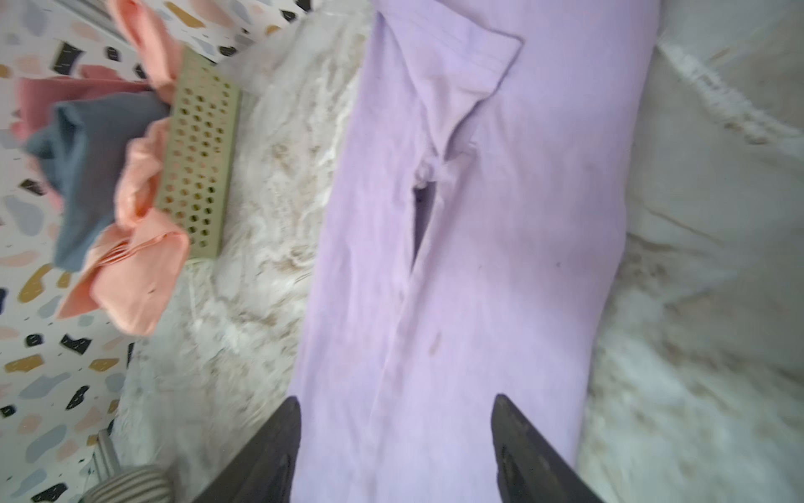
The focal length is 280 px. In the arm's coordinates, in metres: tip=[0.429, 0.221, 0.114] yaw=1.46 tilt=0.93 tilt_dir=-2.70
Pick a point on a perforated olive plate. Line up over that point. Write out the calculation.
Perforated olive plate: pixel (194, 191)
Going straight down, the gripper lands at: (485, 376)
Offset right in the picture ≈ -0.358 m
Offset up in the picture ≈ 0.200 m
Picture right, in the arm's axes = (cos(yaw), sin(yaw)) = (cos(1.46), sin(1.46)) = (0.111, 0.994)
Picture up, in the arm's axes = (-sin(yaw), cos(yaw)) = (-0.994, 0.111)
Move = offset right * picture right + offset up * picture up = -0.358 * (0.111, 0.994) + 0.200 * (-0.994, 0.111) = (-0.239, -0.334) m
Target = tip + move = (0.429, 0.221) + (-0.239, -0.334) = (0.190, -0.113) m
Length of the move = sqrt((-0.239)^2 + (-0.334)^2) = 0.411 m
Lined up already (within 0.02 m)? 0.411 >= 0.02, so no
